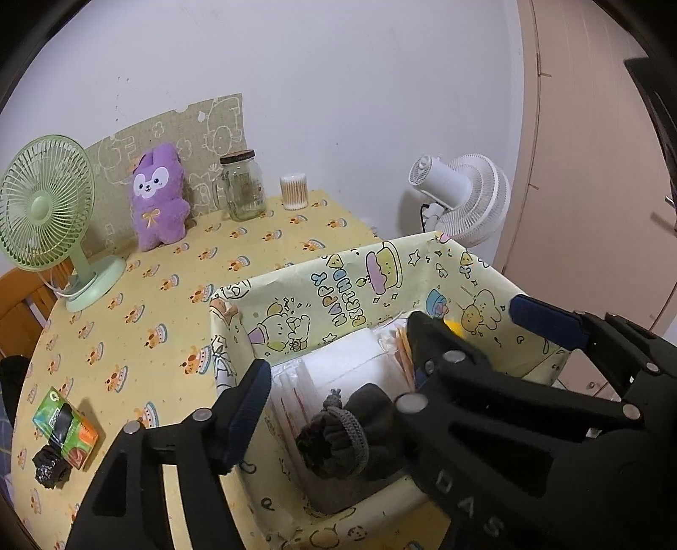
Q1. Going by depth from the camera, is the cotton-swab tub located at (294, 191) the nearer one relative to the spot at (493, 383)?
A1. no

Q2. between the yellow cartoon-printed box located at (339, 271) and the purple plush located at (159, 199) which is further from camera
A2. The more distant is the purple plush.

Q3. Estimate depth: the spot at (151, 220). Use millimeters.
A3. Looks like 402 millimeters.

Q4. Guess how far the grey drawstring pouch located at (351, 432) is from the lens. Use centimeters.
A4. Its depth is about 10.9 centimeters.

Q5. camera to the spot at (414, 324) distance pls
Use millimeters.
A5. That's 115 millimeters.

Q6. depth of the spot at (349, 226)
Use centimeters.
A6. Close to 44.3 centimeters.

